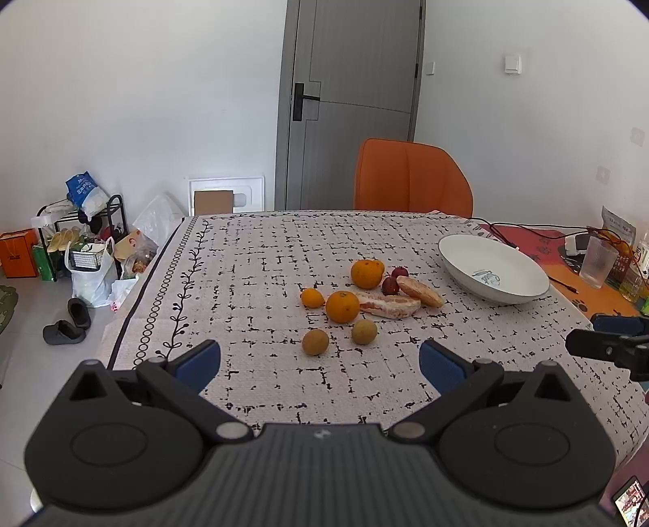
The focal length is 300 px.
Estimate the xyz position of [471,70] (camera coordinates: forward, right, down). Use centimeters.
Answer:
(115.0, 76.7, -102.2)

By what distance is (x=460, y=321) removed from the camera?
35.7 centimetres

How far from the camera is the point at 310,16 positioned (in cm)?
129.9

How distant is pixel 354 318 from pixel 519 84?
1.283 metres

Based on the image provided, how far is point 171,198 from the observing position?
1.677m

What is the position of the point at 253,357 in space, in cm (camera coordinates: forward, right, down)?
(28.3, -6.7, 8.5)

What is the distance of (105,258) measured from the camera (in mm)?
1322

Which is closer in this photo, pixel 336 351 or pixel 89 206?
pixel 336 351

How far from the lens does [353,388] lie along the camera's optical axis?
262 millimetres

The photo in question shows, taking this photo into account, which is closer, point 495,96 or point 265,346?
point 265,346

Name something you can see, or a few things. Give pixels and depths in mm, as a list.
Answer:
- shoe rack (81, 231): 1452 mm
- table (251, 283): 387 mm
- grey door (353, 101): 1632 mm
- orange chair (411, 178): 987 mm

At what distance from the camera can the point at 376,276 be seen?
400 mm

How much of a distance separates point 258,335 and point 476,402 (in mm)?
270

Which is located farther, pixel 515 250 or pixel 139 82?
pixel 139 82

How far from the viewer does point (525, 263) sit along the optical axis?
1.513 ft

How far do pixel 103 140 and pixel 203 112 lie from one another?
679mm

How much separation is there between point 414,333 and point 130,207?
75.61 inches

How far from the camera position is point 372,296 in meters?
0.368
